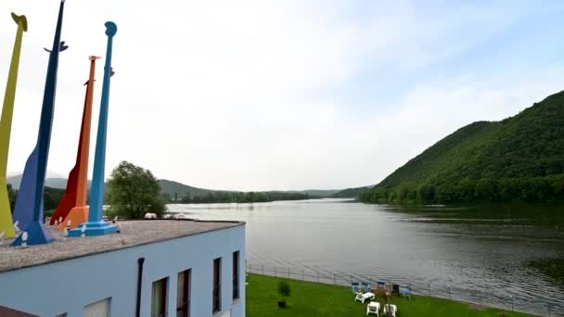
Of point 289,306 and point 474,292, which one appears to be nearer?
point 289,306

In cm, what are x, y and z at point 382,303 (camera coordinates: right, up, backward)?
(682, -984, -2261)

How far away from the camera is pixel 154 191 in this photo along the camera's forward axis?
179 ft

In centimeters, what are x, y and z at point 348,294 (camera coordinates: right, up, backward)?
(500, -1024, -2512)

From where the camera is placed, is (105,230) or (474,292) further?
(474,292)

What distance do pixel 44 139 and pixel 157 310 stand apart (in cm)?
614

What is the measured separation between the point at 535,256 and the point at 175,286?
151 feet

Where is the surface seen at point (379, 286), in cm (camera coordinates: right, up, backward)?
(733, -963, -2498)

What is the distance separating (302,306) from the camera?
71.6 feet

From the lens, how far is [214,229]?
12203 millimetres

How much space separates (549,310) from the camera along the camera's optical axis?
23.8 meters

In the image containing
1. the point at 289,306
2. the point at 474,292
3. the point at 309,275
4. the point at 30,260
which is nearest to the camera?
the point at 30,260

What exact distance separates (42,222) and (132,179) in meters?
45.2

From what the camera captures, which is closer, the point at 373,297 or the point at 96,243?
the point at 96,243

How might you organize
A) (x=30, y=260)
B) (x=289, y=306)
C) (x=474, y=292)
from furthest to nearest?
(x=474, y=292), (x=289, y=306), (x=30, y=260)

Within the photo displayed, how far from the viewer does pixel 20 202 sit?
11656 millimetres

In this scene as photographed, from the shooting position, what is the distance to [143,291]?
888cm

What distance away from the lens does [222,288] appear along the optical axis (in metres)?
12.5

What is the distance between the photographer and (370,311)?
2047 centimetres

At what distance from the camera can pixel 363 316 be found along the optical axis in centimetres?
2020

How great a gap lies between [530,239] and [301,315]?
4686 centimetres

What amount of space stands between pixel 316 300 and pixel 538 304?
57.9ft

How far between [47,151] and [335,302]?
64.1ft
